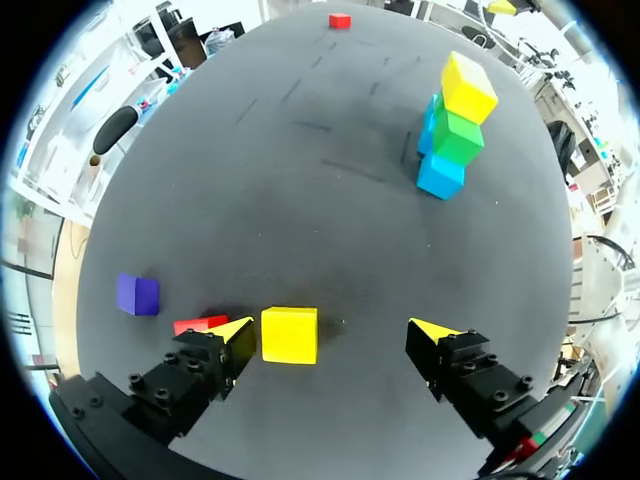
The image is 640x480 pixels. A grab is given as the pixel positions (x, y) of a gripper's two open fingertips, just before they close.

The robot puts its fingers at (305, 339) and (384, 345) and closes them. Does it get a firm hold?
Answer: No

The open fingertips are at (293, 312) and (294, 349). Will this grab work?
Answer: No

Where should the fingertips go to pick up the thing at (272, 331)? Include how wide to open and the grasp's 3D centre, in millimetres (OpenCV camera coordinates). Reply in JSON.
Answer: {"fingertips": [[255, 328], [333, 332]], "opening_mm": 53, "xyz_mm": [-24, 57, 129]}

